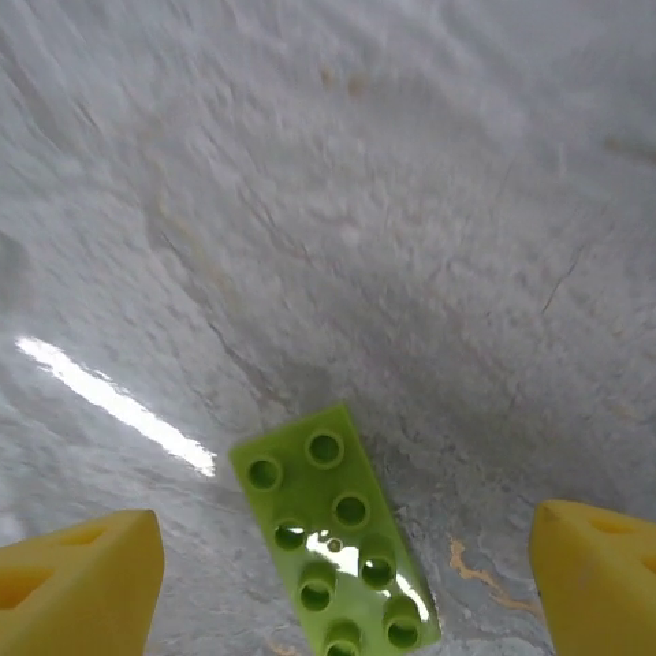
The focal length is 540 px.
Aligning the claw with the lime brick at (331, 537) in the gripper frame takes 0.3 cm left and 3.0 cm down.
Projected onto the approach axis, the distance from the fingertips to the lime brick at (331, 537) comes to 2.6 cm.
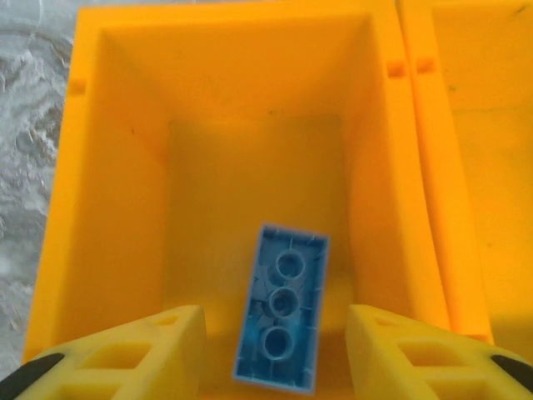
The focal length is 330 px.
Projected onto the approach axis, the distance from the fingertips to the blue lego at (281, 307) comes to 3.8 cm.
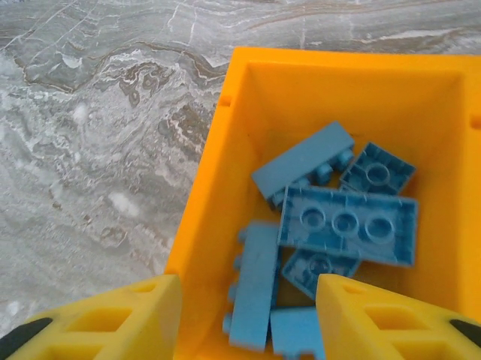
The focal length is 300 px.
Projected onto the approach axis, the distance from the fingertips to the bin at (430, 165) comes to 7.2 cm.
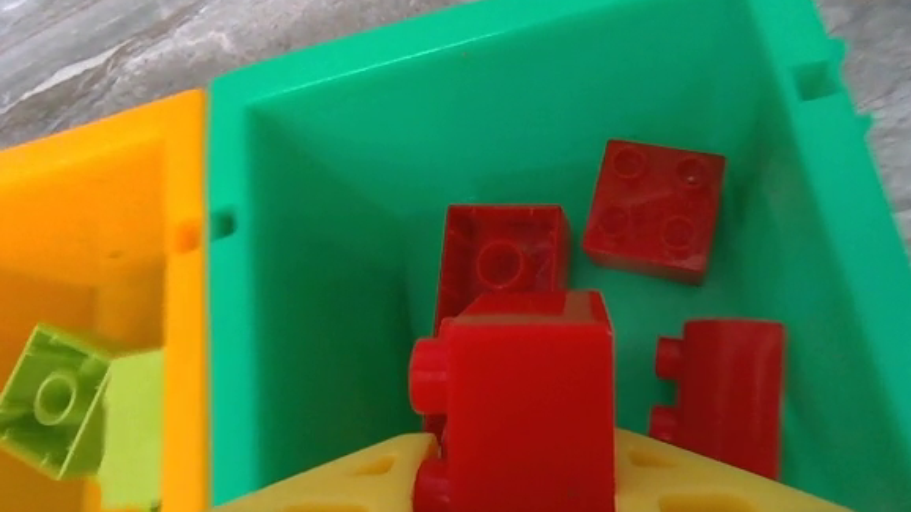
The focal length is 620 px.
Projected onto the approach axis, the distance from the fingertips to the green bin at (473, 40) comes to 5.4 cm.
